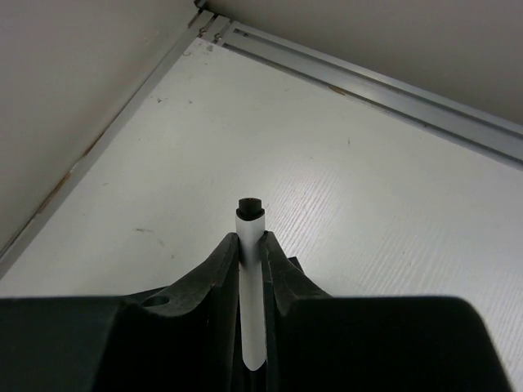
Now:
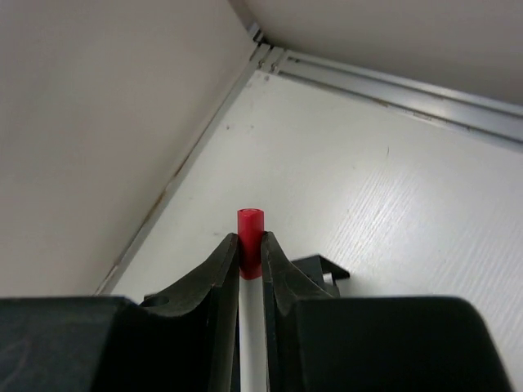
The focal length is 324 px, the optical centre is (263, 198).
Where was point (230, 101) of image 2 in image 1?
[163, 70]
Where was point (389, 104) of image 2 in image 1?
[346, 93]
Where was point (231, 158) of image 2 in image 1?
[162, 137]
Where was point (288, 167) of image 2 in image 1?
[233, 152]
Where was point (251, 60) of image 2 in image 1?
[190, 27]
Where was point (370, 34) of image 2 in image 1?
[334, 12]
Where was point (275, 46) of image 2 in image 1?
[220, 15]
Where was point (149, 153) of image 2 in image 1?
[50, 121]
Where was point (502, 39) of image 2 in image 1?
[474, 33]
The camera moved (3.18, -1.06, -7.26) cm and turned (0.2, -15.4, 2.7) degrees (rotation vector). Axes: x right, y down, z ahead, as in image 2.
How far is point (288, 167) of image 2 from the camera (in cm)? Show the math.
In image 1: (233, 152)
Lens distortion: small
Without the rotation = (233, 152) rotated by (-0.2, 15.4, -2.7) degrees = (319, 152)
Disparity in x = 319 - 288 = 31 px
Pixels from centre = 319 - 263 = 56 px
Depth = (focal length * move right - pixels from centre * move ahead) / disparity = (324 * 3.18 - 56 * (-7.26)) / 31 = (1030.32 - (-406.56)) / 31 = 1436.88 / 31 = 46.4 cm
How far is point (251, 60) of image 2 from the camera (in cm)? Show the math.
In image 1: (190, 27)
Lens distortion: small
Without the rotation = (190, 27) rotated by (-0.2, 15.4, -2.7) degrees = (271, 34)
Disparity in y = 34 - 60 = -26 px
Pixels from centre = 34 - 198 = -164 px
Depth = (focal length * move down - pixels from centre * move ahead) / disparity = (324 * (-1.06) - (-164) * (-7.26)) / (-26) = (-343.44 - 1190.64) / (-26) = -1534.08 / (-26) = 59.0 cm
